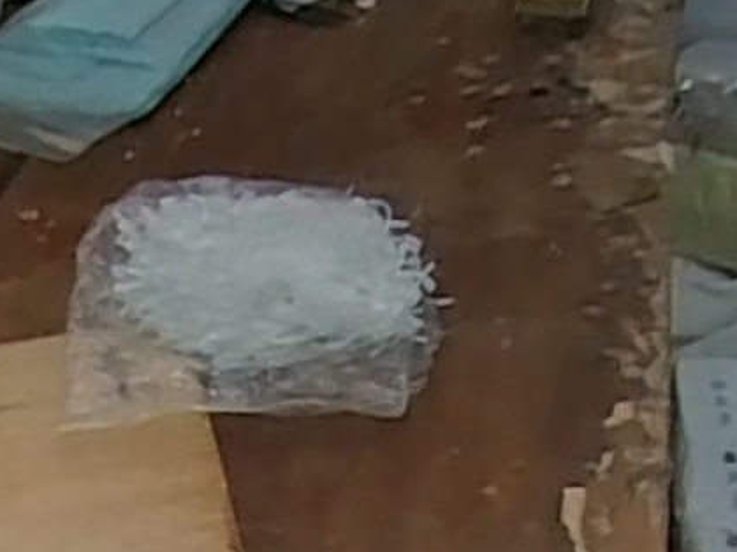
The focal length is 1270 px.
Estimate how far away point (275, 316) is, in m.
0.601
